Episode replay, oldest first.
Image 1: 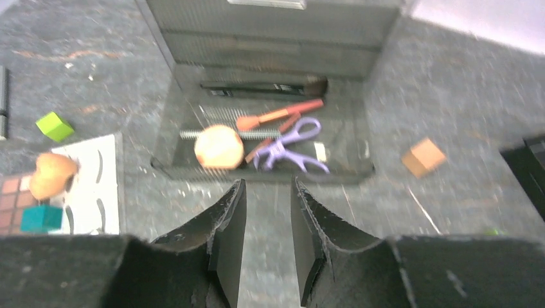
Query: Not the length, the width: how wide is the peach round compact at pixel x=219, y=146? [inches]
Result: 2.4
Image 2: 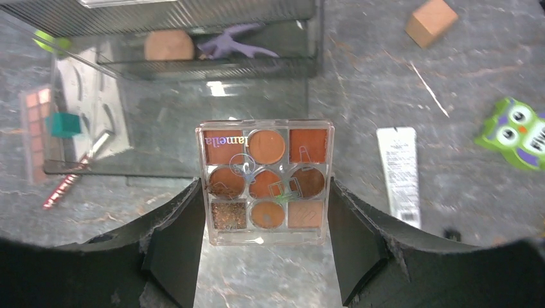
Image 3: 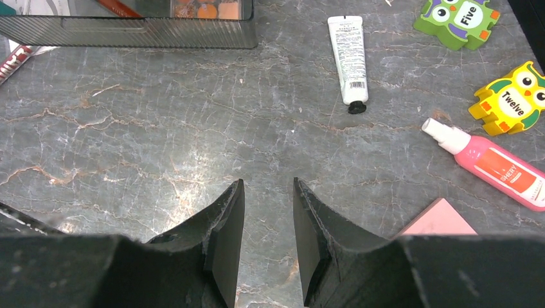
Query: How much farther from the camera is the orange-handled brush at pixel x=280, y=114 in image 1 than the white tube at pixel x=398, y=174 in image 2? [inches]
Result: 3.4
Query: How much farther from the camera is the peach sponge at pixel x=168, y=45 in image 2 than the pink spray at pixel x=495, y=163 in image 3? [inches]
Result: 3.0
